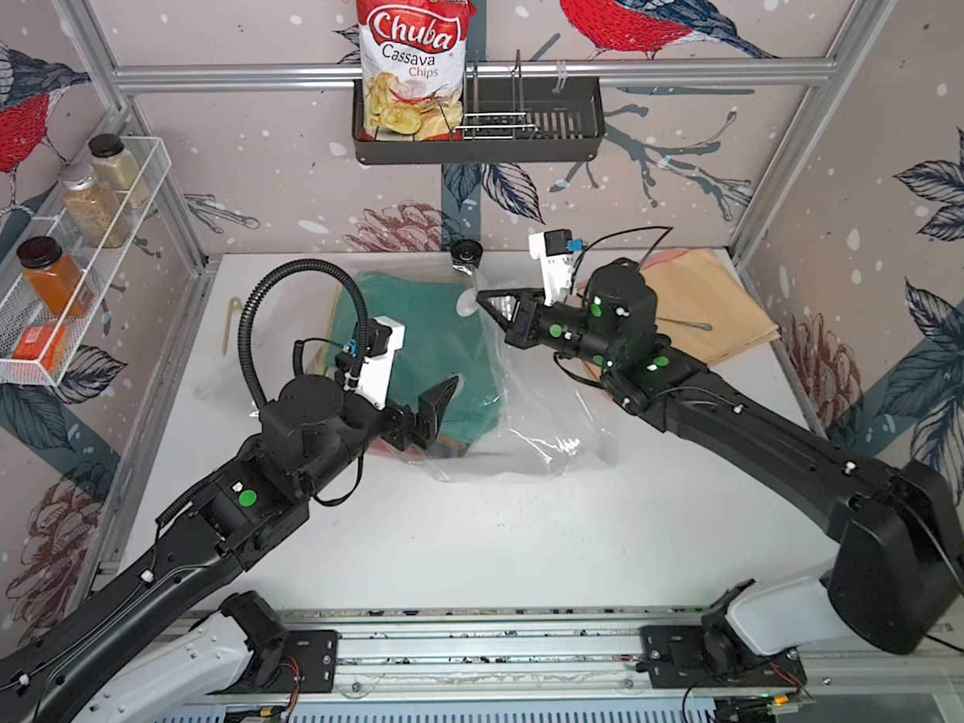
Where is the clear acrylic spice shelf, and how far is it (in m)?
(31, 328), 0.692 m
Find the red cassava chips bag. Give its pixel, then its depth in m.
(410, 24), 0.786 m
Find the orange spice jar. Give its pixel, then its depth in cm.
(52, 274), 67.4 cm
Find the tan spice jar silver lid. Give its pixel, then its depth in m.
(92, 213), 0.767 m
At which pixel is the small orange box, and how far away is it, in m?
(39, 342), 0.685 m
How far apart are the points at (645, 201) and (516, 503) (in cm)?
70.0
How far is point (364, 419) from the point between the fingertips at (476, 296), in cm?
24.8
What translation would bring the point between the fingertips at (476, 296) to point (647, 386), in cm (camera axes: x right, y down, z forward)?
16.7, 9.5, -16.9
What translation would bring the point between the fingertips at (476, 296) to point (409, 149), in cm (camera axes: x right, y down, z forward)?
-9.8, -23.9, 16.2
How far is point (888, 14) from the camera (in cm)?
86.1
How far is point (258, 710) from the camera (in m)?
0.723
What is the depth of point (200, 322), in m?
1.143
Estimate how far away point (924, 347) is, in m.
0.804
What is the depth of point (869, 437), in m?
0.913
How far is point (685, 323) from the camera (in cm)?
111.2
